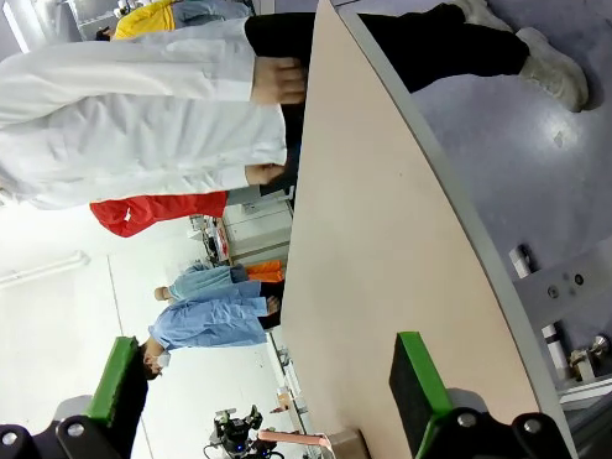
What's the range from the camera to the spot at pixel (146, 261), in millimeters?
The depth of the spot at pixel (146, 261) is 5205 mm.

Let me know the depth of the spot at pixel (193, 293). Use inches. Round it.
Relative to the camera, the spot at pixel (193, 293) sits at a depth of 162 in.

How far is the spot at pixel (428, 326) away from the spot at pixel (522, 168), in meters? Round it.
Taking depth into account, the spot at pixel (428, 326) and the spot at pixel (522, 168) are 1.08 m apart.

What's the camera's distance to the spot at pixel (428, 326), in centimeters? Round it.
Seen from the camera, the spot at pixel (428, 326) lies at a depth of 35 cm.

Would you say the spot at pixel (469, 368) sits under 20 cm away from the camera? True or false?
False

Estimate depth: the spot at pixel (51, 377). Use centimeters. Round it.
From the viewpoint of this photo, the spot at pixel (51, 377) is 416 cm away.

